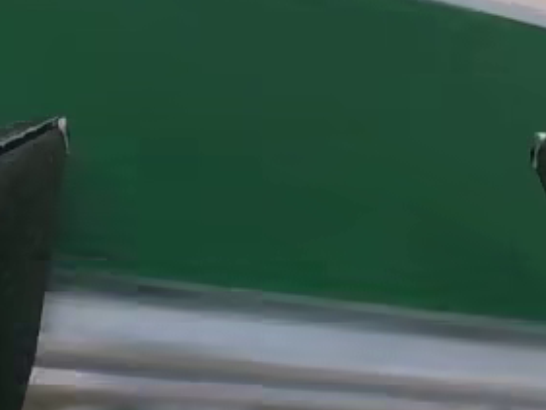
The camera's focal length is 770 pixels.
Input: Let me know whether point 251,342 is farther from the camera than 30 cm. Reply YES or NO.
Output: NO
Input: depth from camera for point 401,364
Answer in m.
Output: 0.127 m, roughly.
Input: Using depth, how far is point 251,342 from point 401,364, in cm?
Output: Roughly 2.5 cm.
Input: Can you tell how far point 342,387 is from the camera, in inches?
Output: I'd estimate 5.0 in.
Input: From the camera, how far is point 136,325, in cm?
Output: The camera is 11.4 cm from point 136,325.
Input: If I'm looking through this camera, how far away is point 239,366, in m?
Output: About 0.120 m from the camera.
